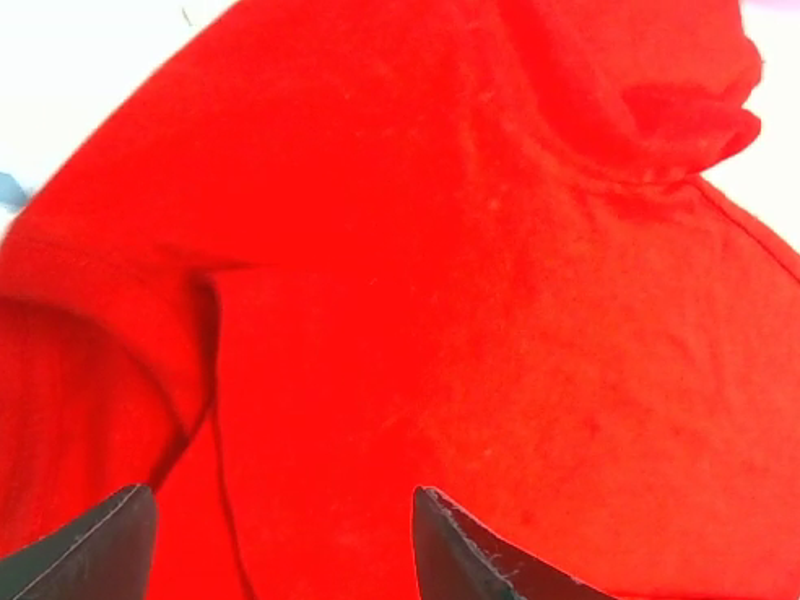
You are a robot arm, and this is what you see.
The camera is separated from the red cloth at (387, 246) by 24.0 cm.
The red cloth is positioned to the gripper's right.
